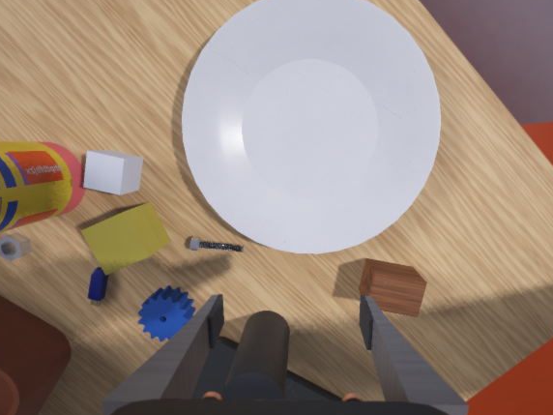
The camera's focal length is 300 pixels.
Input: How should I move, left or right, to get my gripper in line with the plate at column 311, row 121? Answer in a sentence.
Output: From the hand's current position, the plate is to the right.
Input: How should I move, left or right, to get my gripper in line with the plug? Answer in a sentence.
Output: From the hand's current position, the plug is to the left.
Input: How should I move, left or right, to get my gripper in line with the cylinder? Answer in a sentence.
Output: From the hand's current position, the cylinder is to the left.
Input: How should I move, left or right, to get my gripper in line with the block at column 392, row 286? Answer in a sentence.
Output: From the hand's current position, the block at column 392, row 286 is to the right.
Input: How should I move, left or right, to get my gripper in line with the cube at column 127, row 238? Answer in a sentence.
Output: From the hand's current position, the cube at column 127, row 238 is to the left.
Input: How should I move, left or right, to get my gripper in line with the bolt? Answer in a sentence.
Output: From the hand's current position, the bolt is to the left.
Input: To grab the block at column 112, row 171, do I steer left or right? Answer in a sentence.
Output: To grasp the block at column 112, row 171, the jaws have to slide left.
